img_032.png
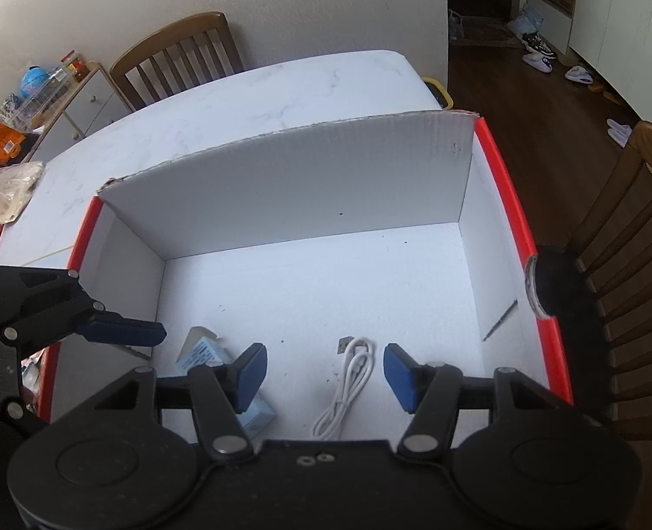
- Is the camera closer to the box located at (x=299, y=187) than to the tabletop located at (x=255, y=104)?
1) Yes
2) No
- 1
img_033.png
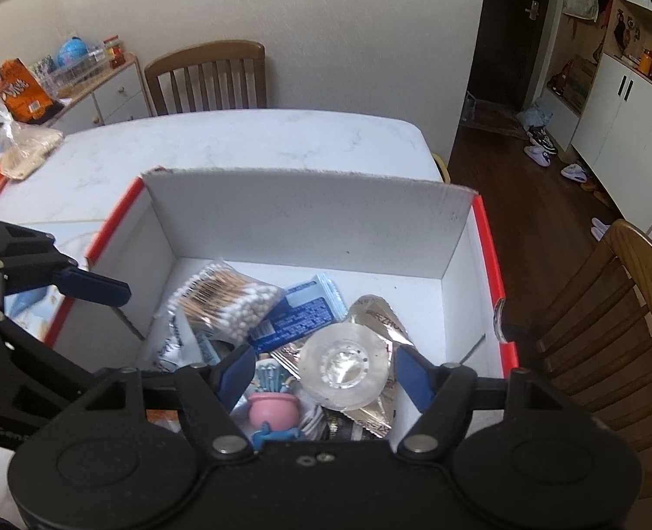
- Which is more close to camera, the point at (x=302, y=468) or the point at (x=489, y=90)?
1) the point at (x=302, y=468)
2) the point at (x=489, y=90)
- 1
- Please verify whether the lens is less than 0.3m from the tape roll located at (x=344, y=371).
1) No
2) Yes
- 2
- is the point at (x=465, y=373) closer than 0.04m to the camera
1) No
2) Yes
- 1
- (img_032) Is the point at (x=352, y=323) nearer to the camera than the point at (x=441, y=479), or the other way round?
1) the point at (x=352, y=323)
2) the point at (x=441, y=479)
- 2
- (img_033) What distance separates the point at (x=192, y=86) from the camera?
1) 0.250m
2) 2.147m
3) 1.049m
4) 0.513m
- 3
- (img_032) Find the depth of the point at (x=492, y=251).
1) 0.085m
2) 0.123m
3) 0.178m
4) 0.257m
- 3
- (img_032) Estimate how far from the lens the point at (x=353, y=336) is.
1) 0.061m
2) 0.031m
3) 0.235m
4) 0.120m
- 3
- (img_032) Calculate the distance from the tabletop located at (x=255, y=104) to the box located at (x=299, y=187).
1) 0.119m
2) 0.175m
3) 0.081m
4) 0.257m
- 4
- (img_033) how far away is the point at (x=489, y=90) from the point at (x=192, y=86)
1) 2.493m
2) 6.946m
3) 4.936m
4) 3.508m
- 1
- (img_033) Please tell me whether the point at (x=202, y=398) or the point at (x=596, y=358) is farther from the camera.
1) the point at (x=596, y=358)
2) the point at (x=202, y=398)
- 1
